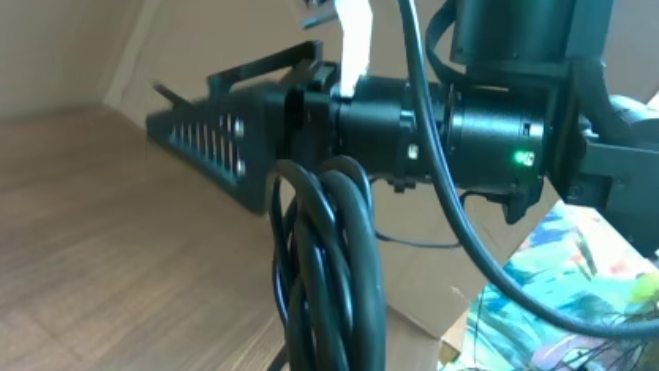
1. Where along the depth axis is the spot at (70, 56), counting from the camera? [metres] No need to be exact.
0.86 m
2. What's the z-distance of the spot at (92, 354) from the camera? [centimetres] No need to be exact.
55 cm
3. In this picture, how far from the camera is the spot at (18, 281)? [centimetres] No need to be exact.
58 cm
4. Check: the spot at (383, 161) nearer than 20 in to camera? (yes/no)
yes
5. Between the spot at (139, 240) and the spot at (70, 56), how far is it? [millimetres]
344 mm
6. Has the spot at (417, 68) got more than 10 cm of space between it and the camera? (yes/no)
yes
